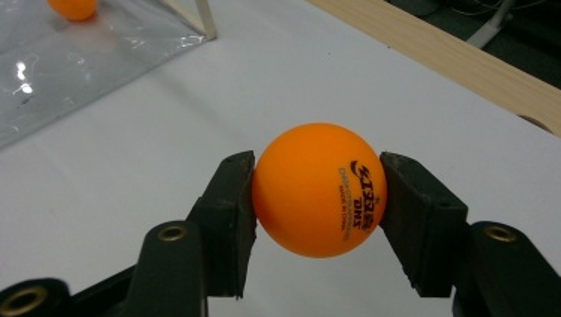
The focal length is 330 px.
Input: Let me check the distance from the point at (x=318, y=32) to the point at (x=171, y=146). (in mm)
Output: ~181 mm
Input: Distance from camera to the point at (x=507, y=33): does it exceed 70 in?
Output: No
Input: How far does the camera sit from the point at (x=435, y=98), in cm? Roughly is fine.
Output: ~27 cm
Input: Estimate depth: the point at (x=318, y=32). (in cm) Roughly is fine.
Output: ~32 cm
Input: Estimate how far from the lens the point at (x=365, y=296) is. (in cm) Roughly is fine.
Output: ~19 cm
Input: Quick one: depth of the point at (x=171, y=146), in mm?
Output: ~240 mm
